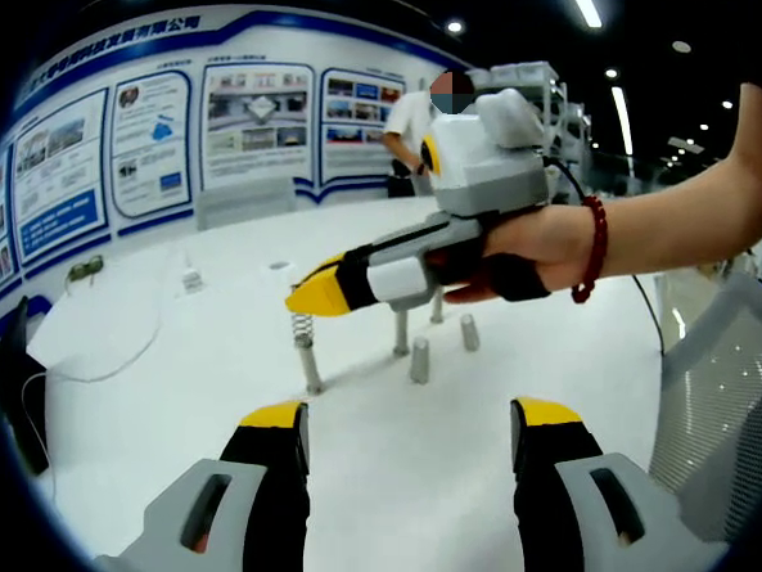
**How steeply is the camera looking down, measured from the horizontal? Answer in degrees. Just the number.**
25

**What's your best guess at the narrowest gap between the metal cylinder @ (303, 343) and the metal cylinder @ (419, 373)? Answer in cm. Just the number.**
7.8

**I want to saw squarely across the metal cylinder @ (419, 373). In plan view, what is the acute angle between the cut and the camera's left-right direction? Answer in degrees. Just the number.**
8

